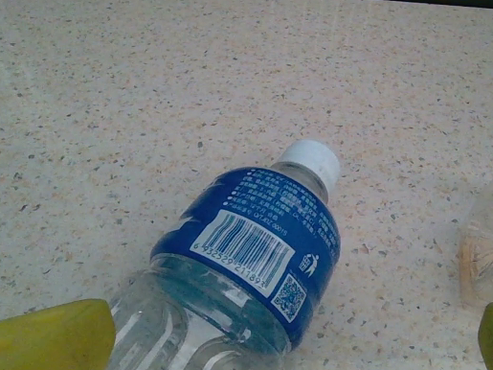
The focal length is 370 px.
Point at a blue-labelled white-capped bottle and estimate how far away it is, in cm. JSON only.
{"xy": [210, 321], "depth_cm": 11.5}
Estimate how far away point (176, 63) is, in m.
0.30
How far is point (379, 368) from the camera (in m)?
0.16
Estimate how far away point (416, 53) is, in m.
0.34
